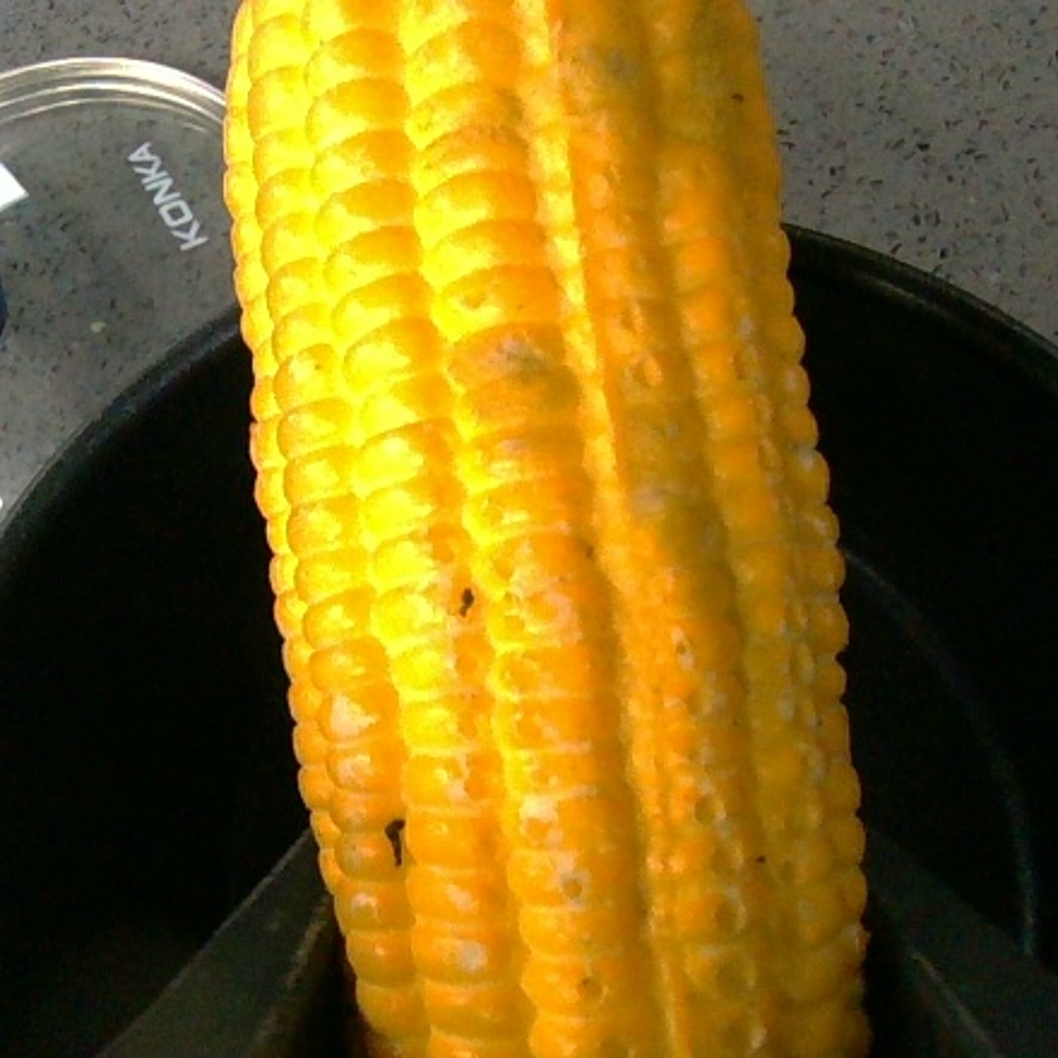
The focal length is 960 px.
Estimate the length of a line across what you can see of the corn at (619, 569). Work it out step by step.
Actual span ≈ 4.4 cm
Edge pixels: (277, 603), (835, 548)
Apparent span = √((835 − 277)² + (603 − 548)²) = 561 px
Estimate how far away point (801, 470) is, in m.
0.07
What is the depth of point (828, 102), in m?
0.21
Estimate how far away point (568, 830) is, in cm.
6.4
